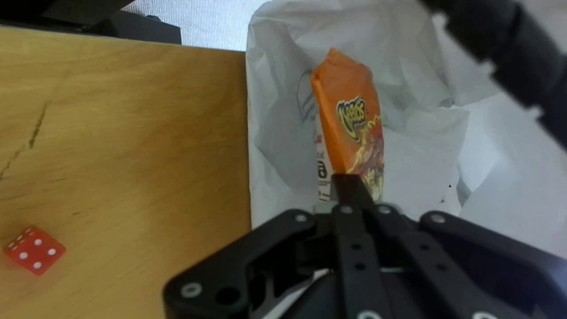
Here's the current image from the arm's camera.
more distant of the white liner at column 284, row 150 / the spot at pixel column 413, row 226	white liner at column 284, row 150
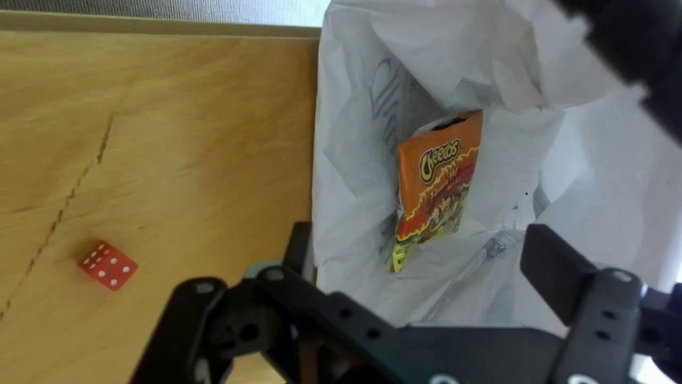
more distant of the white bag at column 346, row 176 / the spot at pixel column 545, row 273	white bag at column 346, row 176
